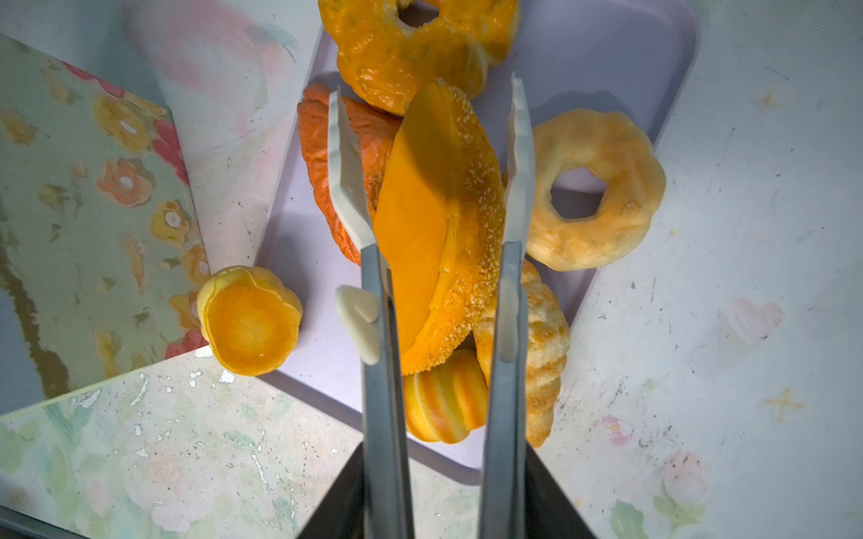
Prompt: With respect to the TCP, which is closer, the small bun or the ridged roll?
Response: ridged roll

